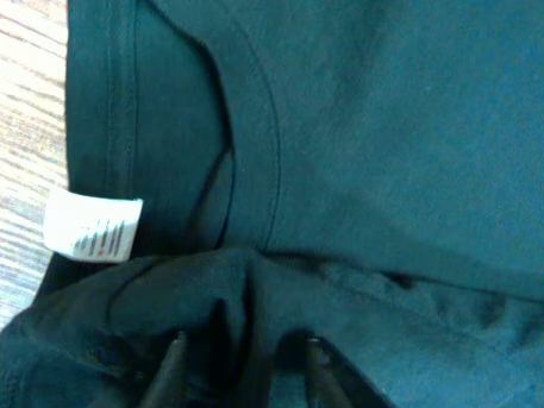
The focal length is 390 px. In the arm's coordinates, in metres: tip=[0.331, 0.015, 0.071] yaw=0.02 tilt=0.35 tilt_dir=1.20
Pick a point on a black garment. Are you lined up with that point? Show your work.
Black garment: pixel (364, 148)
Spot straight below the gripper: (234, 312)
Gap right in the picture ≈ 0.057 m
Gap up in the picture ≈ 0.053 m
Picture right, in the arm's axes = (cos(yaw), sin(yaw)) = (cos(0.02), sin(0.02)) = (1.000, 0.020)
Picture up, in the arm's axes = (-sin(yaw), cos(yaw)) = (-0.020, 1.000)
Move = gap right × picture right + gap up × picture up = 0.057 × (1.000, 0.020) + 0.053 × (-0.020, 1.000) = (0.056, 0.054) m
Goal = tip + move = (0.331, 0.015) + (0.056, 0.054) = (0.387, 0.069) m
Length of the move = √(0.056² + 0.054²) = 0.078 m
Lined up (within 0.02 m)? 0.078 ≥ 0.02, so no
